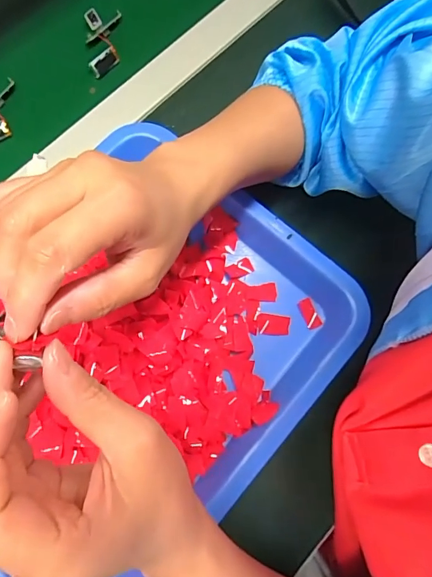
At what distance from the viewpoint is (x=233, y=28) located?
0.44 m

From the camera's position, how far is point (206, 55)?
42.3cm

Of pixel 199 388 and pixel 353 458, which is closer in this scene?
pixel 353 458

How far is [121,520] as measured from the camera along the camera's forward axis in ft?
0.50

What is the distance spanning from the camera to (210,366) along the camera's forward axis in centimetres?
33.1

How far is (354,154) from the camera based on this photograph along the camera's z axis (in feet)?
0.99

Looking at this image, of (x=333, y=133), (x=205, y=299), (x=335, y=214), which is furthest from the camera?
(x=335, y=214)

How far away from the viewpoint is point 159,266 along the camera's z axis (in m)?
0.20

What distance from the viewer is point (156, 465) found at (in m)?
0.17

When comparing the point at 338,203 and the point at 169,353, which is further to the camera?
the point at 338,203

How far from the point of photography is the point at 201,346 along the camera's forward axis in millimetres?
330

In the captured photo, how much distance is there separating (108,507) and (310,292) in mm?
251

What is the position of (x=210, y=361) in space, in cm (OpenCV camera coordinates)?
(-0.5, 5.8, 33.1)

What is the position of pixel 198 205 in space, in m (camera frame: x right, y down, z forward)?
(-0.011, -0.045, 0.230)

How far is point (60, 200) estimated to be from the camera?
161mm

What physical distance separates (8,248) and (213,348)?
205 millimetres

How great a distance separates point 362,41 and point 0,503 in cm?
33.0

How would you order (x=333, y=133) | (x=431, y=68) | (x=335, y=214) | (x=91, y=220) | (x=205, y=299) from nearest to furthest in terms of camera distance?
(x=91, y=220) < (x=431, y=68) < (x=333, y=133) < (x=205, y=299) < (x=335, y=214)

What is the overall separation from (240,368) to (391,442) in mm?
120

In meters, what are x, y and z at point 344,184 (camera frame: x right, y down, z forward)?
(0.093, -0.077, 0.324)

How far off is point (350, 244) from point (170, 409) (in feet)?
0.69

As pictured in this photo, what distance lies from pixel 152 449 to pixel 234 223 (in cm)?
22.6

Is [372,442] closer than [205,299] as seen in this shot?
Yes
